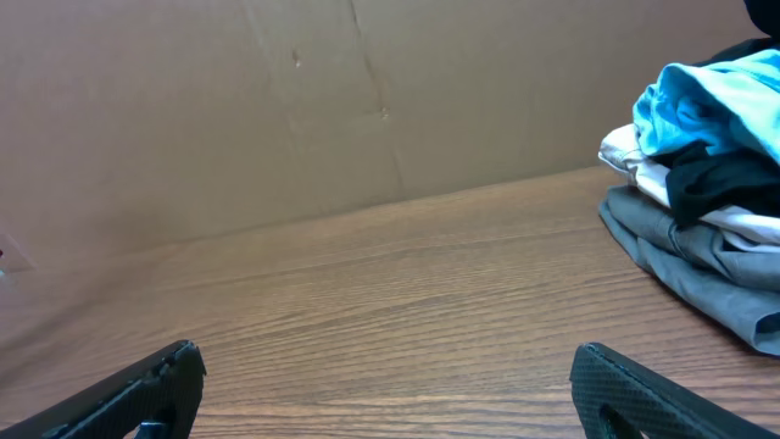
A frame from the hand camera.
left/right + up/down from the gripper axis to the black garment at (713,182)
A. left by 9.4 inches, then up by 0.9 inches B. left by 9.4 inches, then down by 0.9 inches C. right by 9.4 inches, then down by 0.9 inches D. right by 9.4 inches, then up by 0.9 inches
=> C
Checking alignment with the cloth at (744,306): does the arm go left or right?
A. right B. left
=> A
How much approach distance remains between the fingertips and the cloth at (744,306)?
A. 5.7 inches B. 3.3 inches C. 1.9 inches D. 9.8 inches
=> A
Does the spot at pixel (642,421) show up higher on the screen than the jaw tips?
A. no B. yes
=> A
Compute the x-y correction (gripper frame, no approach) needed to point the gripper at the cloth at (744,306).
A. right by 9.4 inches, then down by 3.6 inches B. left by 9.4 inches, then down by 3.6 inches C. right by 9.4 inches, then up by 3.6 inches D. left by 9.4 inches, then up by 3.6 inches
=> A
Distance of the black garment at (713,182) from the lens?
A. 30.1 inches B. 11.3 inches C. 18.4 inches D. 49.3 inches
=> B
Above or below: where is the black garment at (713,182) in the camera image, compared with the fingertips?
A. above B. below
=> A
